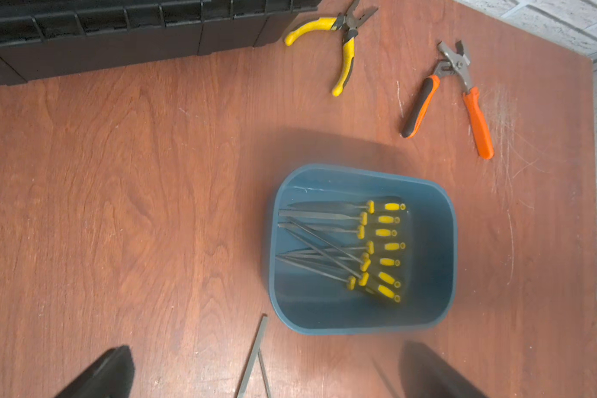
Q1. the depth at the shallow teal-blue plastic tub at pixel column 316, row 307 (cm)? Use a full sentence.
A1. Judging by eye, the shallow teal-blue plastic tub is 34.4 centimeters from the camera.

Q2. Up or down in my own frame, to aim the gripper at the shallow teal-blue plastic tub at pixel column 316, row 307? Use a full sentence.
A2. In the gripper's frame, the vertical direction toward the shallow teal-blue plastic tub at pixel column 316, row 307 is down.

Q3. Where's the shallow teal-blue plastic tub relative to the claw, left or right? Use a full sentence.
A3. Relative to my fingers, the shallow teal-blue plastic tub is on my right.

